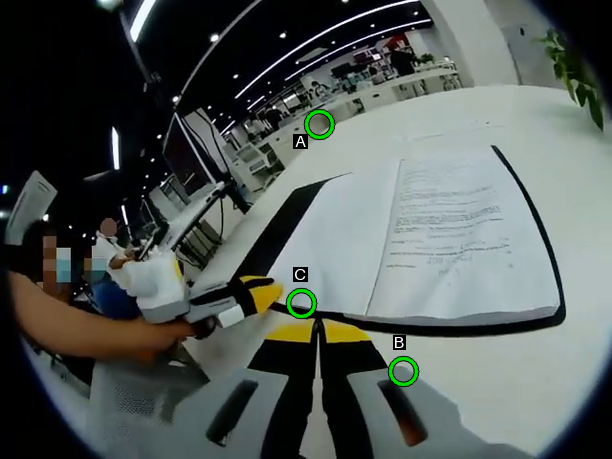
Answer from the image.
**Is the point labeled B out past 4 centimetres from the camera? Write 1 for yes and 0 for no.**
1

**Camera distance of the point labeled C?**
Approximately 22.8 centimetres.

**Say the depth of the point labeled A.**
I'd say 256.7 centimetres.

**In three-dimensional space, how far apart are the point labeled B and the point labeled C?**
It's about 18.2 centimetres.

